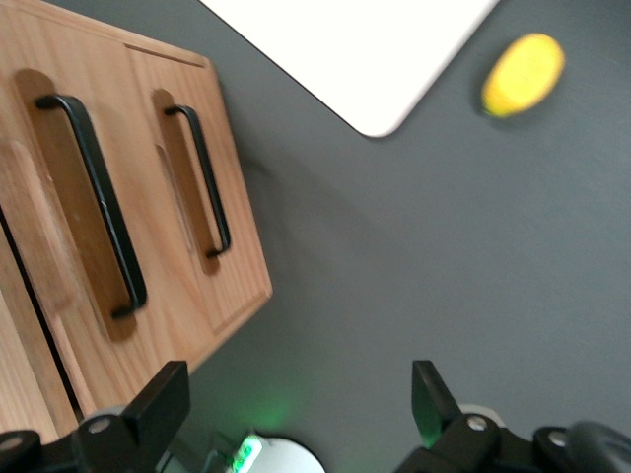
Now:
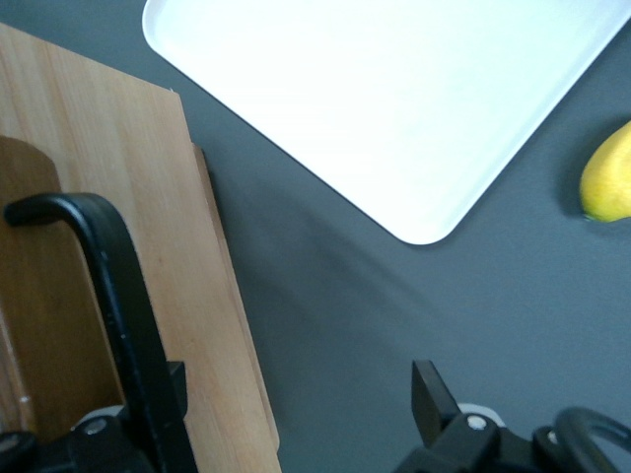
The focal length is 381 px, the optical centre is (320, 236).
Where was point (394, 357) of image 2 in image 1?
[356, 223]
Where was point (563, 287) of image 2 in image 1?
[473, 168]
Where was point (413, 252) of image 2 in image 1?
[371, 144]
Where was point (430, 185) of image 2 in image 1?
[384, 92]
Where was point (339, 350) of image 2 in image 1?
[316, 219]
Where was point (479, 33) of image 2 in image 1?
out of view
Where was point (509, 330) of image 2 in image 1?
[435, 201]
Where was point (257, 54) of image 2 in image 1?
out of view
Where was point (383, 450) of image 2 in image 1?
[346, 292]
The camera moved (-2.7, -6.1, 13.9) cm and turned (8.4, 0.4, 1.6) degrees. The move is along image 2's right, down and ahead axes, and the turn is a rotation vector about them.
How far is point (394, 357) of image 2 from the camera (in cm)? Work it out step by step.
Match in image 1: (356, 223)
Lens distortion: small
With the camera's turn undone = (356, 223) rotated by (-8.4, -0.4, -1.6) degrees = (354, 278)
Disparity in y = 278 - 357 = -79 px
Pixels from centre = 278 - 236 = 42 px
Depth = (focal length · move down - pixels from centre · move ahead) / disparity = (381 · (-6.1) - 42 · 13.9) / (-79) = (-2324.1 - 583.8) / (-79) = -2907.9 / (-79) = 36.8 cm
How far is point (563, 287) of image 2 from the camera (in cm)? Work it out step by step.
Match in image 1: (473, 168)
Lens distortion: small
With the camera's turn undone = (473, 168) rotated by (-8.4, -0.4, -1.6) degrees = (466, 221)
Disparity in x = 466 - 563 = -97 px
Pixels from centre = 466 - 320 = 146 px
Depth = (focal length · move right - pixels from centre · move ahead) / disparity = (381 · (-2.7) - 146 · 13.9) / (-97) = (-1028.7 - 2029.4) / (-97) = -3058.1 / (-97) = 31.5 cm
